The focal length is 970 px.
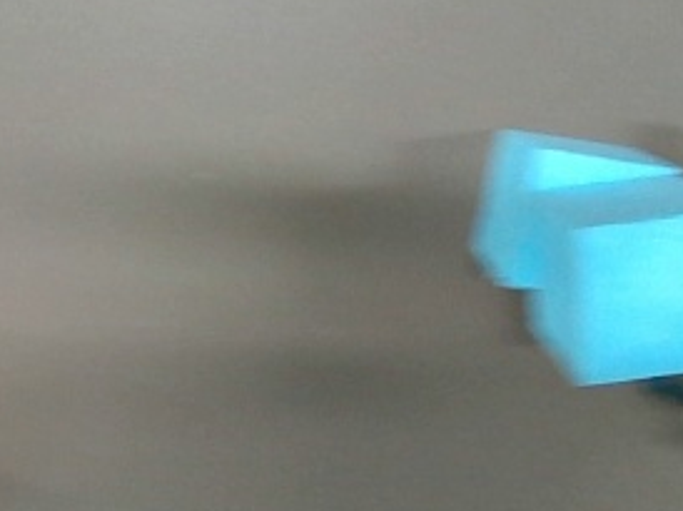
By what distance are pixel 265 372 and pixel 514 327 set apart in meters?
0.12

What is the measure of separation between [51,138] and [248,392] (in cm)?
15.8

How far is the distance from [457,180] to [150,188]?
0.472ft

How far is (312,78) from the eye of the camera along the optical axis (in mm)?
442

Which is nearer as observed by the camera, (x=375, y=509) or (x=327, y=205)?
(x=327, y=205)

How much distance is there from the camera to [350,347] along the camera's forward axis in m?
0.48

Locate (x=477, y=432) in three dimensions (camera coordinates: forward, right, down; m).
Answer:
(0.498, 0.066, 0.088)

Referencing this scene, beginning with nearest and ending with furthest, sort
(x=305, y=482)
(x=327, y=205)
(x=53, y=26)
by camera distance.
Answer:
1. (x=53, y=26)
2. (x=327, y=205)
3. (x=305, y=482)

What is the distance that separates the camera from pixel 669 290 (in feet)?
1.12

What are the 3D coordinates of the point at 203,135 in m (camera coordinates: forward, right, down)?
(0.445, -0.065, -0.056)

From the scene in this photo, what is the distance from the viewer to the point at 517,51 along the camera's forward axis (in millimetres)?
447

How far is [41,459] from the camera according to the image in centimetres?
48.3

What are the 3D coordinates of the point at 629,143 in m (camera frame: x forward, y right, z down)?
(0.463, 0.131, -0.052)

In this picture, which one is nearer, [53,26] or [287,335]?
[53,26]

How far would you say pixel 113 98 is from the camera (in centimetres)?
43.6

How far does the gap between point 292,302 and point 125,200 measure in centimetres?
9.4

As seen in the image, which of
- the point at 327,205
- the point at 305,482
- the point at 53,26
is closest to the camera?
the point at 53,26

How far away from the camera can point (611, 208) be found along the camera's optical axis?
359 millimetres

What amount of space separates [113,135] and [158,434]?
153mm

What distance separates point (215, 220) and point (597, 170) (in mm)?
172

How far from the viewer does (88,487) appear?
1.606 feet

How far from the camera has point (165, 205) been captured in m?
0.45
